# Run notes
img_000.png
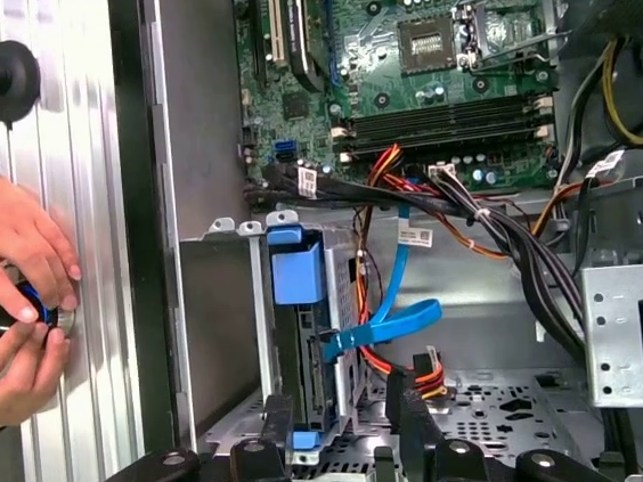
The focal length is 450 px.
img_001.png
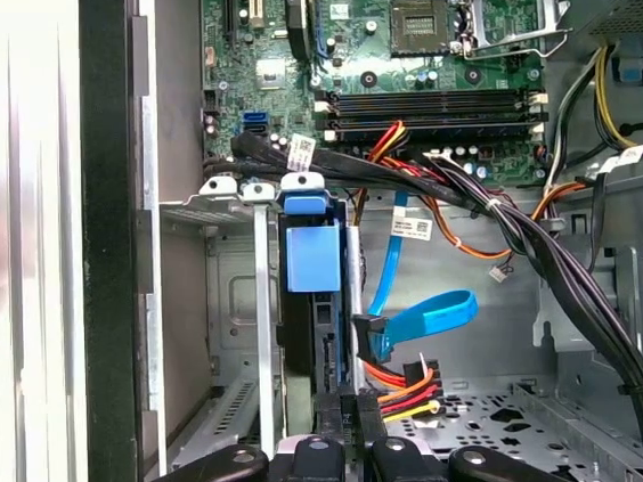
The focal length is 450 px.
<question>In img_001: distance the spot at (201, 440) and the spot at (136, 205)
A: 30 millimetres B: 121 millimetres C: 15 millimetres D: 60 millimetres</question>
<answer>B</answer>
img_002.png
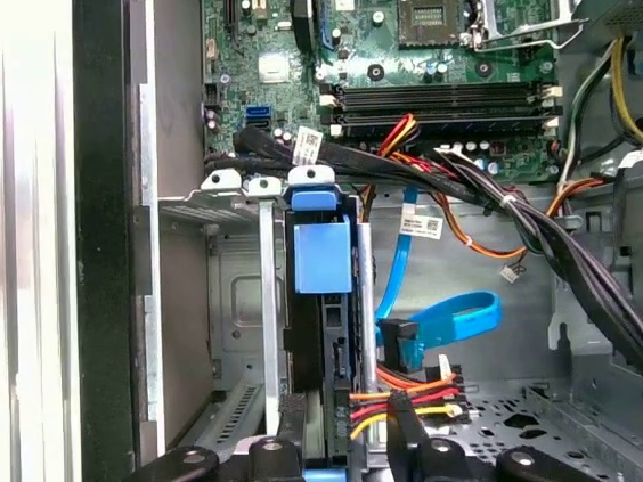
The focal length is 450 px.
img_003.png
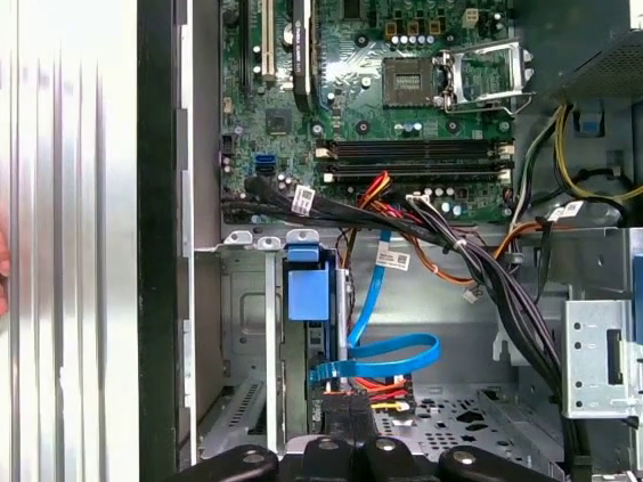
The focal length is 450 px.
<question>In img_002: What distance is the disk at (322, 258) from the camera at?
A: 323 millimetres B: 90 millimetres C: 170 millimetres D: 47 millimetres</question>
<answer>C</answer>
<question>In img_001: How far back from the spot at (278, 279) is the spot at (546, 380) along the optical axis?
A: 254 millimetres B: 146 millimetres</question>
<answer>B</answer>
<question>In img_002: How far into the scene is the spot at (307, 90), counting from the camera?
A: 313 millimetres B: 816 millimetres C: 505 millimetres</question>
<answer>A</answer>
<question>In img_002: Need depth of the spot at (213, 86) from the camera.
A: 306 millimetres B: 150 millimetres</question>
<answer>A</answer>
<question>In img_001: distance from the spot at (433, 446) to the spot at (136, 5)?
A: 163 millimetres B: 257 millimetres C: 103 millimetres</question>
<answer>B</answer>
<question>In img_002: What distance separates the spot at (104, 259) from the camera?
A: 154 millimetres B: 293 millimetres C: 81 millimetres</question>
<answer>A</answer>
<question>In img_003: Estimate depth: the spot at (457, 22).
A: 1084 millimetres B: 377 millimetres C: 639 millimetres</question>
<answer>B</answer>
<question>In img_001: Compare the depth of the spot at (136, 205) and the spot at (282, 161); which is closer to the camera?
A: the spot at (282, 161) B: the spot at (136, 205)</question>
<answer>B</answer>
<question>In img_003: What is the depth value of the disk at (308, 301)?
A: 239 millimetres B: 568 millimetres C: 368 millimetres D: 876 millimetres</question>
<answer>A</answer>
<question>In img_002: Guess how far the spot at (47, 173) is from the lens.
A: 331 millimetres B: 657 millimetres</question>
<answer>A</answer>
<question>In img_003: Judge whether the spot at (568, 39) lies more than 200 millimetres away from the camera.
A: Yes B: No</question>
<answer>A</answer>
